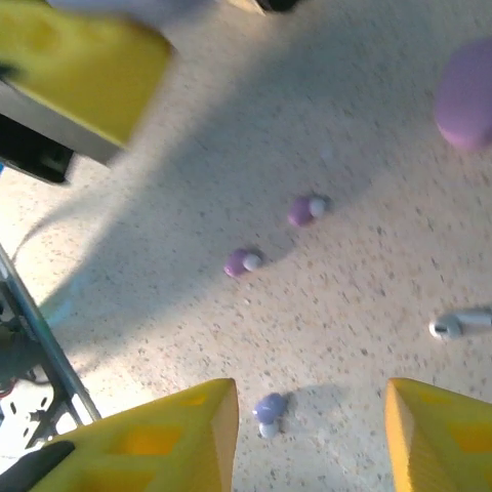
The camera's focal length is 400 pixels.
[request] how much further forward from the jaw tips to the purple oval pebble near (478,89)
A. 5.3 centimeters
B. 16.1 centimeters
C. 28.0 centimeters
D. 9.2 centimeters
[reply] B. 16.1 centimeters
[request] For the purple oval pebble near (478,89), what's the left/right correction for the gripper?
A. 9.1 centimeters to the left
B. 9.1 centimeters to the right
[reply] B. 9.1 centimeters to the right
